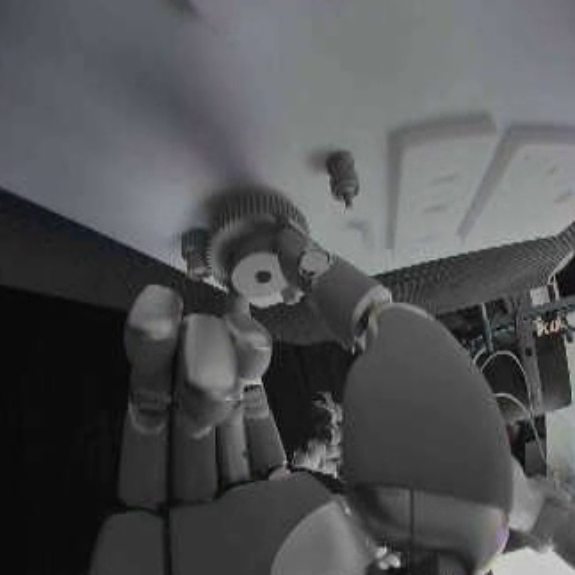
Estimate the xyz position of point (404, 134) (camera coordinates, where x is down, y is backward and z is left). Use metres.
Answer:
(-0.057, -0.095, -0.052)

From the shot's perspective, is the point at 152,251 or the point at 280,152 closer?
the point at 280,152

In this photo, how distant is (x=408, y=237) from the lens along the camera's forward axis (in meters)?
0.172

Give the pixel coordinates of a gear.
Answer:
(246, 246)

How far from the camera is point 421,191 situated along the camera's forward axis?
0.406 feet

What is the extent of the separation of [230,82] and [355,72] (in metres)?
0.043

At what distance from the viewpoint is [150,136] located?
82mm

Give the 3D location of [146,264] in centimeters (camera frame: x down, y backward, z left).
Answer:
(-1.7, -16.9, 10.9)

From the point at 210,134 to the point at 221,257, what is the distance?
5.8 cm

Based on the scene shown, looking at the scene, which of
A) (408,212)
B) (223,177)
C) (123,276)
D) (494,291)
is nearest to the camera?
(223,177)

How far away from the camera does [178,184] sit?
0.108m

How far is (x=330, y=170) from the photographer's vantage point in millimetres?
110

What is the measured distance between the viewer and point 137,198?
0.356 feet

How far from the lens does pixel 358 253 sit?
0.679 ft

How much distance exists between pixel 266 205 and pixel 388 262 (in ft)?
0.518

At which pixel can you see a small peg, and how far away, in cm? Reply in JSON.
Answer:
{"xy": [340, 173], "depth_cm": 10.5}

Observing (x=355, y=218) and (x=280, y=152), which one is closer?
(x=280, y=152)

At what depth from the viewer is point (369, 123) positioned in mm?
93

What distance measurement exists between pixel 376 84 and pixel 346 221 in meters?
0.088
